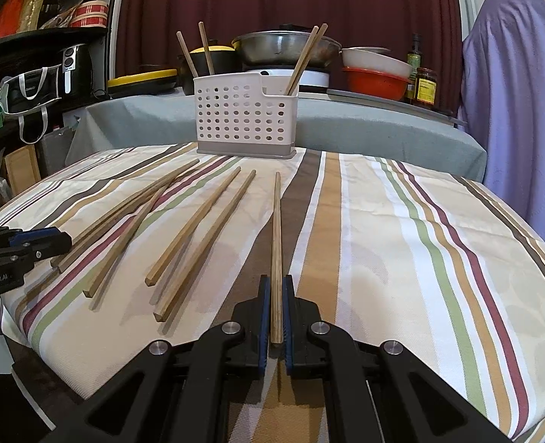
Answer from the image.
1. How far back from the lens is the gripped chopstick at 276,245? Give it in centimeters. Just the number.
16.6
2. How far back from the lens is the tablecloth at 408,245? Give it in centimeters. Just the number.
17.2
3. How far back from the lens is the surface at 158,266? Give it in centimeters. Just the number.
12.7
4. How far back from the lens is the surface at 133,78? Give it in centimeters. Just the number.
60.4
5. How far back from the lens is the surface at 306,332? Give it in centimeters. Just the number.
7.7
